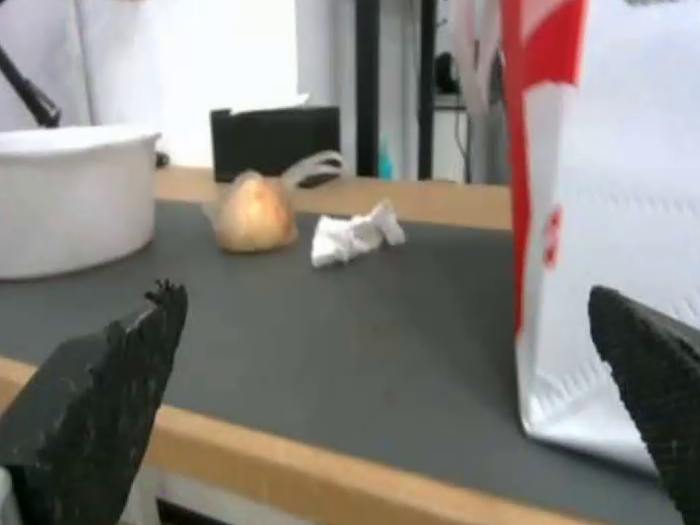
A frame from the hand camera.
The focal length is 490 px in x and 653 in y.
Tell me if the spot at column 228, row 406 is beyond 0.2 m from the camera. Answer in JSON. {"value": true}
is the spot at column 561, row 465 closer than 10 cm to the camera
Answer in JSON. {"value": false}
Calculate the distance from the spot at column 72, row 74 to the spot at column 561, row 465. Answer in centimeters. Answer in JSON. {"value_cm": 126.2}
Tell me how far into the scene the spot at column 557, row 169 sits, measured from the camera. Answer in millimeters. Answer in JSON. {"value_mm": 234}
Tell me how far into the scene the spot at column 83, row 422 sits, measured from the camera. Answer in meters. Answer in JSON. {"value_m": 0.081}
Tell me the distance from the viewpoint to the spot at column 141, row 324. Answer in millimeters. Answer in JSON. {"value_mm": 102}
